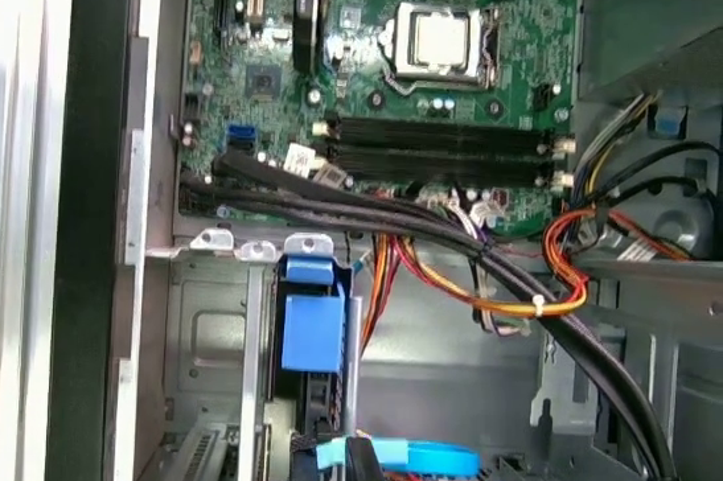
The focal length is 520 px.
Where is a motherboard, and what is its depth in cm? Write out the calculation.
Position in the image: (389, 60)
Opposite edges: (185, 61), (573, 82)
Span in pixels = sqrt((573 - 185)**2 + (82 - 61)**2) = 389 px
Actual span ~ 24.7 cm
Depth = focal length * actual span / span in pixels = 520 * 24.7 / 389 = 33.0 cm
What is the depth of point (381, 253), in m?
0.272
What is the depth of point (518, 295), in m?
0.262
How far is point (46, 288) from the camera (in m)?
0.340
